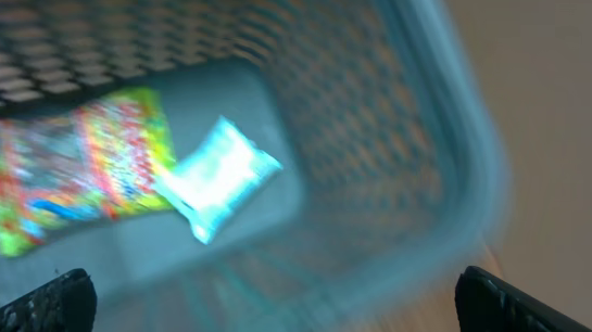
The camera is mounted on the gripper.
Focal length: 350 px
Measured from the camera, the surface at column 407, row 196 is 29cm away.
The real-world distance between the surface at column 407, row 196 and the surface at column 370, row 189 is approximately 5cm.
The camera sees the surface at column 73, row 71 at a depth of 34cm.
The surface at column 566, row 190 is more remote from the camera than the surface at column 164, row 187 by 8cm.
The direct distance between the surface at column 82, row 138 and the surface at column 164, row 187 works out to 10cm.
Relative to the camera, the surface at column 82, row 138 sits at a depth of 36cm.
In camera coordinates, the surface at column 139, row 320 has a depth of 36cm.
